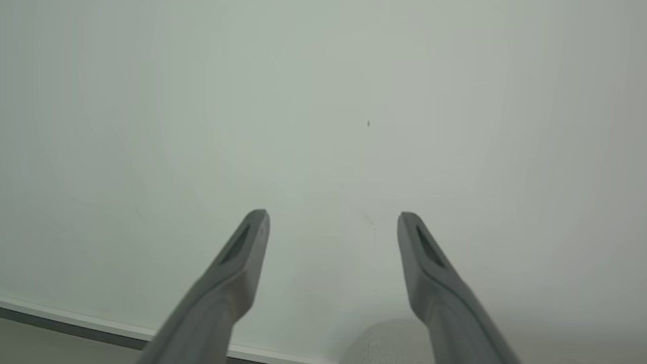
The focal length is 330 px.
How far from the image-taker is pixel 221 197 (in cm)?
59.2

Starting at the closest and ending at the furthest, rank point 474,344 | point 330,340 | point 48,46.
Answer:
point 474,344, point 48,46, point 330,340

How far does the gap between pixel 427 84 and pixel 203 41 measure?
34.0 centimetres

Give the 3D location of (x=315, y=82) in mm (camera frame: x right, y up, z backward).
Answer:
(-13, 148, -501)

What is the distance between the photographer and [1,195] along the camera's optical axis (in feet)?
2.185

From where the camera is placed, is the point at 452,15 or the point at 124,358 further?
the point at 124,358

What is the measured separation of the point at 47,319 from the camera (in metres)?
0.772

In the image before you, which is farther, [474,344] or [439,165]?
[439,165]

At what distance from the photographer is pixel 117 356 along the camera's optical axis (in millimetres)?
741

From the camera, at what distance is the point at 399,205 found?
544mm

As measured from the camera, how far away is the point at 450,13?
441 mm

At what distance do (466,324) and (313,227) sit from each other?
52.4 centimetres

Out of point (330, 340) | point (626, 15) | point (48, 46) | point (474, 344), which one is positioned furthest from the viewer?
point (330, 340)

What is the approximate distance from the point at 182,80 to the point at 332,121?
0.247 m

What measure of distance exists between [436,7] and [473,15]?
0.165ft

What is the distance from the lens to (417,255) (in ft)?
0.284

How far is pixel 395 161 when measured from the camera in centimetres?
52.2

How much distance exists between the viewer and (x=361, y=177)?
1.769 ft

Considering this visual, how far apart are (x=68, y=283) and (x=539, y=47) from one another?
100.0 centimetres

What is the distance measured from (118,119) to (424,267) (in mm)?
630

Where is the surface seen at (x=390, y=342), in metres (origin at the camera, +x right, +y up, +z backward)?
(0.091, -0.223, -0.437)

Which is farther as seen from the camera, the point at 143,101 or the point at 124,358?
the point at 124,358

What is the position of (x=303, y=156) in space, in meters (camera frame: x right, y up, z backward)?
(-0.035, 0.041, -0.544)
